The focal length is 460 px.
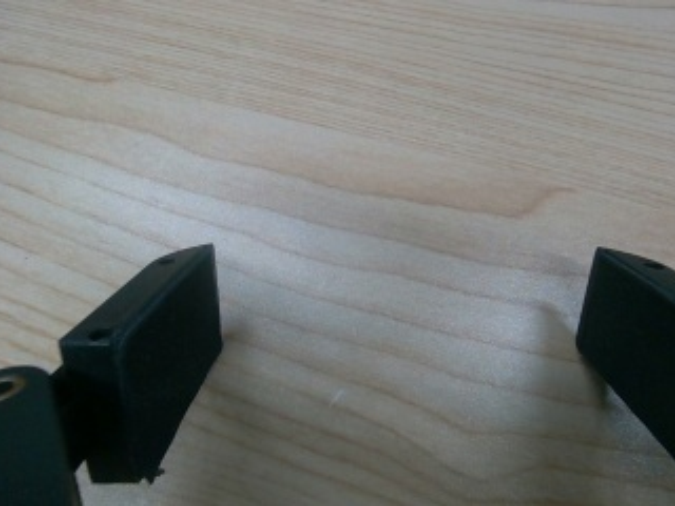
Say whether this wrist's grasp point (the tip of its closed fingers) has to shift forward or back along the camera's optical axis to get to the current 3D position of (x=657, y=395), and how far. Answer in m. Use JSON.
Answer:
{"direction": "back", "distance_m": 0.036}

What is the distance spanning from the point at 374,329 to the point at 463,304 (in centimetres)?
2.7

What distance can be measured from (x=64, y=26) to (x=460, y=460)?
0.216 m

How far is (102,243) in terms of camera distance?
15.2cm

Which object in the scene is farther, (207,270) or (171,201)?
(171,201)

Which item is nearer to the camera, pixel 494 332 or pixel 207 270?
pixel 207 270

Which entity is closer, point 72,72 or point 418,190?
point 418,190

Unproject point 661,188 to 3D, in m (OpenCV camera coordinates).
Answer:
(0.100, -0.020, 0.138)

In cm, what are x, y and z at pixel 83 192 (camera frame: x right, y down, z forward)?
(-8.7, -2.1, 16.0)

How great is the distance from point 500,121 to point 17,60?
187 millimetres

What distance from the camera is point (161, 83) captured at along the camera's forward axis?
0.567 feet

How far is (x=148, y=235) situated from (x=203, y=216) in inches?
0.74

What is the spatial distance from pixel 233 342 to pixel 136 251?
0.149 ft

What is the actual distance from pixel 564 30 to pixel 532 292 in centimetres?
10.0

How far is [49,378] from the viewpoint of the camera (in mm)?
64

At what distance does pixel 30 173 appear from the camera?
0.165m

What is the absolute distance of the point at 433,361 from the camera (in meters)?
0.128

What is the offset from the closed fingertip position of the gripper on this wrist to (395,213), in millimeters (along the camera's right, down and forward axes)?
(6, -19, 33)

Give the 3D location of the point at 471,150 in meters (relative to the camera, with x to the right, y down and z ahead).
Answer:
(0.044, -0.034, 0.149)

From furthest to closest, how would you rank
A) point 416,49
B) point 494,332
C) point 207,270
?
point 416,49 > point 494,332 > point 207,270

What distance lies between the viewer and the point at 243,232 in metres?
0.148

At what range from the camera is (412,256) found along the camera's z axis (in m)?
0.139

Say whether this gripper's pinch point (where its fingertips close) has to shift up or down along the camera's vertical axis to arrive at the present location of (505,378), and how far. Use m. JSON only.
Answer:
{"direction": "down", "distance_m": 0.028}

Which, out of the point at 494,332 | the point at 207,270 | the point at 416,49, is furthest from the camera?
the point at 416,49

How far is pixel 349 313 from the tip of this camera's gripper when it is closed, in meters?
0.028

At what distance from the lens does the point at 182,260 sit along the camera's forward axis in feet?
0.293

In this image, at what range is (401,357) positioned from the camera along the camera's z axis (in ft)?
0.425
